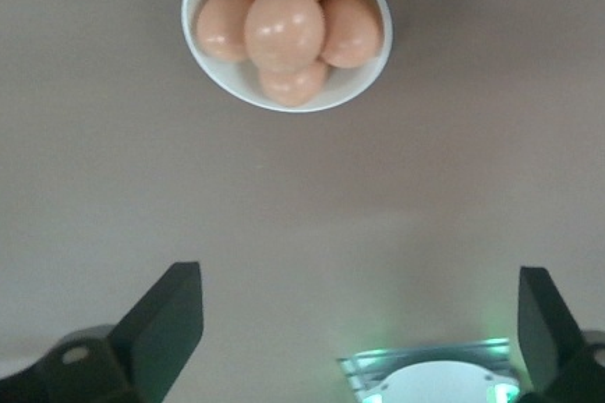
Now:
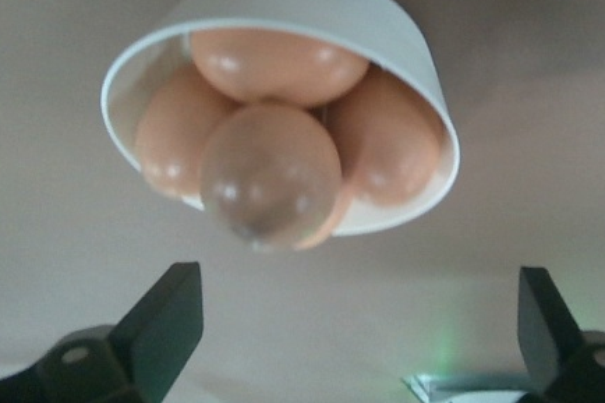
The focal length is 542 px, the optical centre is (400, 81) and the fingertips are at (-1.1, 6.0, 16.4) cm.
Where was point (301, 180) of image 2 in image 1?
[303, 26]
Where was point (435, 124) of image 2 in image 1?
[378, 21]
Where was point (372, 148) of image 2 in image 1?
[341, 27]
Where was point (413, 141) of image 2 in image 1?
[364, 27]
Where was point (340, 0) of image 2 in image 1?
out of view
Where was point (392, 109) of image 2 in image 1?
[354, 6]
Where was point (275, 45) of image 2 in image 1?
out of view
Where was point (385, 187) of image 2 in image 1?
[346, 50]
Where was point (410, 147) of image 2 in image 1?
[362, 31]
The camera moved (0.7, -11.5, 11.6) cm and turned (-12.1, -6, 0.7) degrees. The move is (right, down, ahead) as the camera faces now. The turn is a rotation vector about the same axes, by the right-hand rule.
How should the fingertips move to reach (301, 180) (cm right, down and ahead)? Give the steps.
In image 1: (303, 26)
Lens distortion: small
Corrected for the turn = (303, 26) rotated by (12.1, 6, -0.7) degrees = (356, -92)
Shift in y = -92 - 180 = -272 px
Pixels from centre = -92 - 81 = -173 px
Depth = (focal length * move down - pixels from centre * move ahead) / shift = (542 * (-11.5) - (-173) * 11.6) / (-272) = (-6233 - (-2006.8)) / (-272) = -4226.2 / (-272) = 15.5 cm
Right of the camera = (x - centre x) * depth / focal length = (301 - 400) * 15.5 / 542 = -2.8 cm
Down from the camera = (y - centre y) * depth / focal length = (180 - 81) * 15.5 / 542 = 2.8 cm
From the fingertips = (right, down, depth) - fingertips = (-2.8, 2.8, 15.5) - (-1.1, 6.0, 16.4) = (-1.7, -3.2, -0.9) cm
Between the fingers? no
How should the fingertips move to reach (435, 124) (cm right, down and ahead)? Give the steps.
In image 1: (378, 21)
Lens distortion: small
Corrected for the turn = (378, 21) rotated by (12.1, 6, -0.7) degrees = (434, -100)
Shift in y = -100 - 124 = -224 px
Pixels from centre = -100 - 81 = -181 px
Depth = (focal length * move down - pixels from centre * move ahead) / shift = (542 * (-11.5) - (-181) * 11.6) / (-224) = (-6233 - (-2099.6)) / (-224) = -4133.4 / (-224) = 18.5 cm
Right of the camera = (x - centre x) * depth / focal length = (435 - 400) * 18.5 / 542 = 1.2 cm
Down from the camera = (y - centre y) * depth / focal length = (124 - 81) * 18.5 / 542 = 1.5 cm
From the fingertips = (right, down, depth) - fingertips = (1.2, 1.5, 18.5) - (-1.1, 6.0, 16.4) = (2.3, -4.5, 2.1) cm
Between the fingers? no
